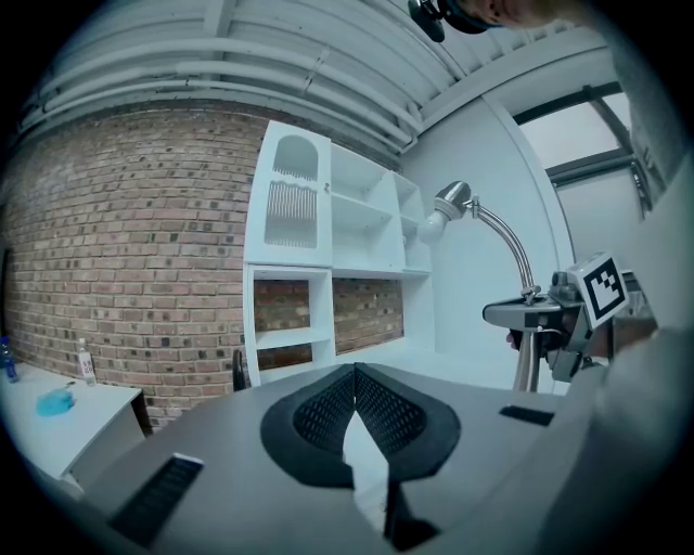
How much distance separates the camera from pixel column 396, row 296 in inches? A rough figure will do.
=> about 48 inches
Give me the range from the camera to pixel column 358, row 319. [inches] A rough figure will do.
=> about 40 inches
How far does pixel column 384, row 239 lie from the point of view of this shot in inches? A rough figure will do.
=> about 35 inches
